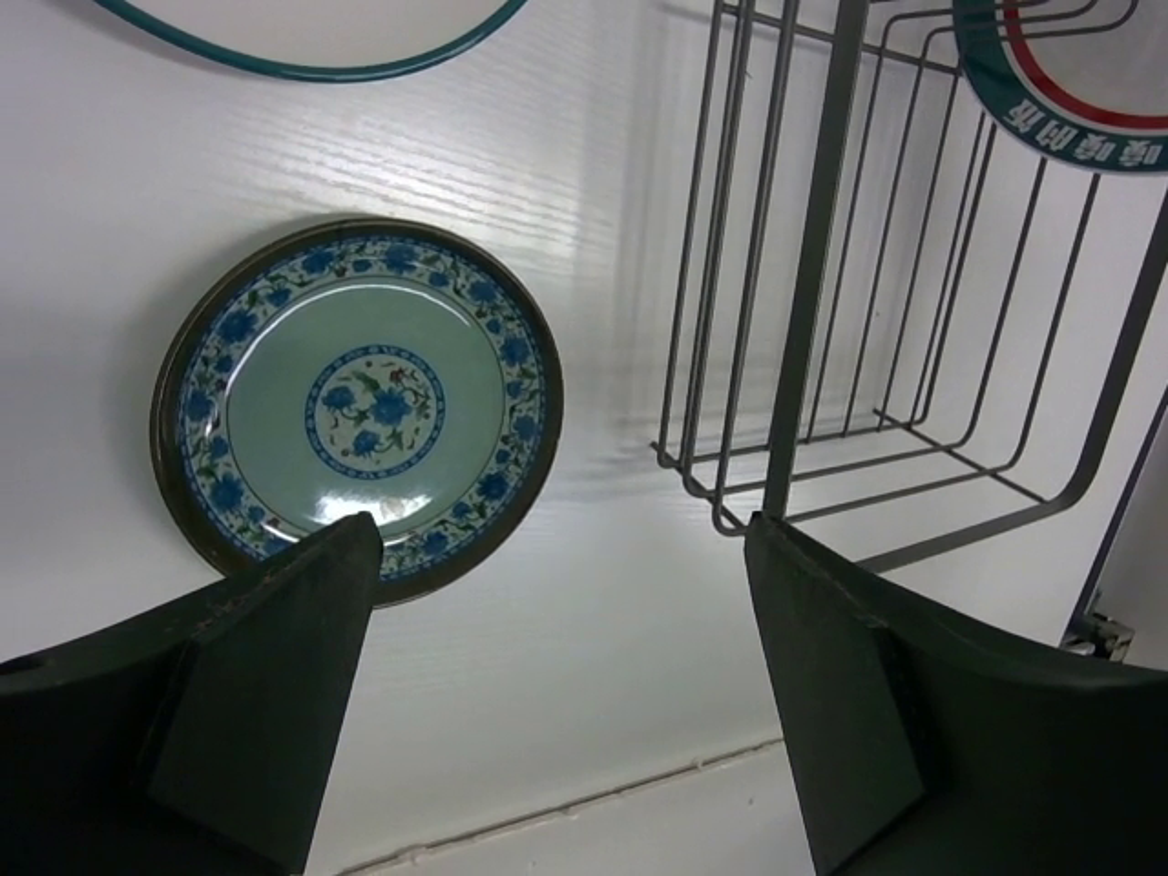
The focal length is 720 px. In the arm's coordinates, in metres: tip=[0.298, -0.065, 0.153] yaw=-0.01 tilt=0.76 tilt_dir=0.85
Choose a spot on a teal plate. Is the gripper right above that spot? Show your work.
Teal plate: pixel (356, 406)
Where the gripper would land: (361, 384)
Gap right in the picture ≈ -0.002 m
Gap up in the picture ≈ -0.009 m
Picture right, in the arm's axes = (cos(yaw), sin(yaw)) = (cos(-0.01), sin(-0.01)) = (1.000, -0.010)
Picture up, in the arm's axes = (-sin(yaw), cos(yaw)) = (0.010, 1.000)
Move = gap right * picture right + gap up * picture up = -0.002 * (1.000, -0.010) + (-0.009) * (0.010, 1.000) = (-0.002, -0.009) m
New position = tip + move = (0.298, -0.065) + (-0.002, -0.009) = (0.296, -0.074) m
Length of the move = sqrt((-0.002)^2 + (-0.009)^2) = 0.009 m
Lined up (within 0.02 m)? 0.009 < 0.02, so yes
